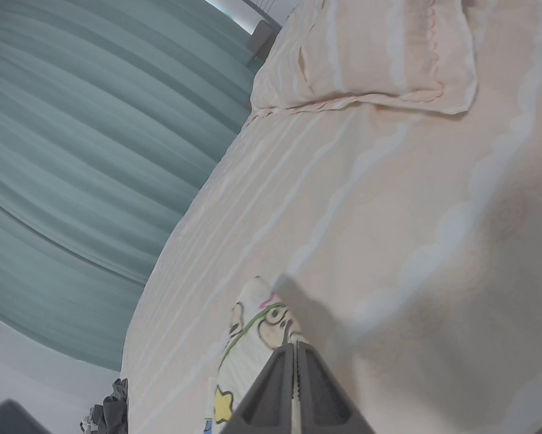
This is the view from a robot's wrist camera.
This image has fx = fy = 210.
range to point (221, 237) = 0.339 m.
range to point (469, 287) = 0.061 m.
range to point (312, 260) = 0.146 m.
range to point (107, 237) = 1.197 m.
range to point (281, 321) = 0.105 m.
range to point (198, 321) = 0.258 m.
